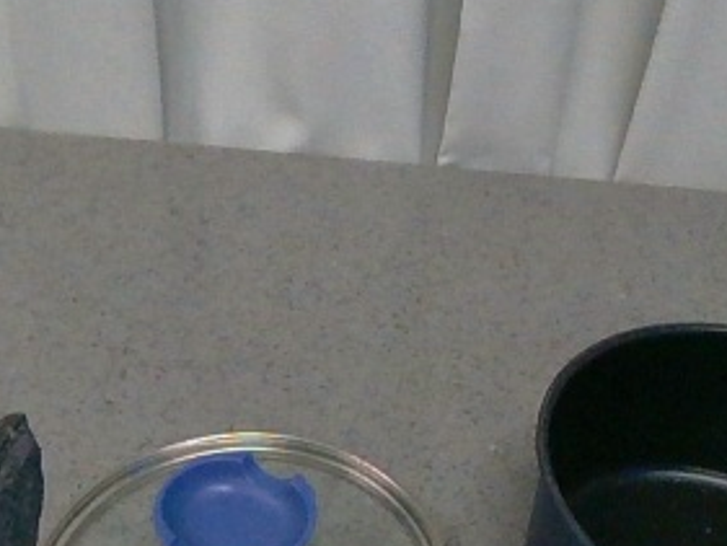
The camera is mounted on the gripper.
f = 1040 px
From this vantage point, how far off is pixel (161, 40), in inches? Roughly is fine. 28 inches
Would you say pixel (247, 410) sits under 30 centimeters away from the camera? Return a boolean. false
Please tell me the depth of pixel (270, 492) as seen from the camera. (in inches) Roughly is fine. 16 inches
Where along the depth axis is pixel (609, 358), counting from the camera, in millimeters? 430 millimeters
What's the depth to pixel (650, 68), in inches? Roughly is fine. 26 inches
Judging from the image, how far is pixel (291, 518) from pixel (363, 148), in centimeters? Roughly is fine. 38 centimeters
